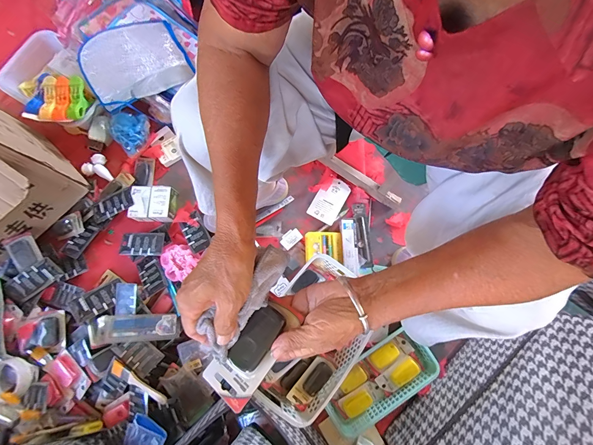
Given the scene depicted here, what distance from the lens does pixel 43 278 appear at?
680 mm

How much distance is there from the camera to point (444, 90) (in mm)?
216

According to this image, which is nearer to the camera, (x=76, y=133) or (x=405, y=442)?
(x=405, y=442)

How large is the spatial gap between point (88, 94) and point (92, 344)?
0.658m

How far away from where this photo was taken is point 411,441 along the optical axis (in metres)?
0.579

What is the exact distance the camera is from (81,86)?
761 millimetres

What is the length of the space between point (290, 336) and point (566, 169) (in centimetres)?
27.7

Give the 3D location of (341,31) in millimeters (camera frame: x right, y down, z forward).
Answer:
(35, -149, 226)

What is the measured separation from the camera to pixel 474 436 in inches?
18.16

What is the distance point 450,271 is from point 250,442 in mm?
427

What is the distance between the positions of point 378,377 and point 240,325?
0.531 meters

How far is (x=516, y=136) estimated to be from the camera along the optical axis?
0.714 ft

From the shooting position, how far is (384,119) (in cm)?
27.2

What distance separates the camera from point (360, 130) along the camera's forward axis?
302 millimetres

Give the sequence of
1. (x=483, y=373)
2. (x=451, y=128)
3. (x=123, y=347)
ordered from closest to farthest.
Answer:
(x=451, y=128)
(x=483, y=373)
(x=123, y=347)

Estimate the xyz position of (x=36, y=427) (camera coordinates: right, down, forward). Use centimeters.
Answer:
(-55.8, 43.9, 62.3)

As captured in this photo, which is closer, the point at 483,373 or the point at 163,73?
the point at 483,373

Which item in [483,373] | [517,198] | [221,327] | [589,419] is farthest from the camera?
[483,373]

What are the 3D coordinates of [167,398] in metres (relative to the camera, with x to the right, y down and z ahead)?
(-0.263, 0.359, 0.591)

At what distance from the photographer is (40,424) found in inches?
24.61

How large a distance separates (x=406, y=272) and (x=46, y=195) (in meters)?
0.794

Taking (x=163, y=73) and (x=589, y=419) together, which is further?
(x=163, y=73)

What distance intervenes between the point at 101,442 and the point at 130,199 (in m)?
0.536
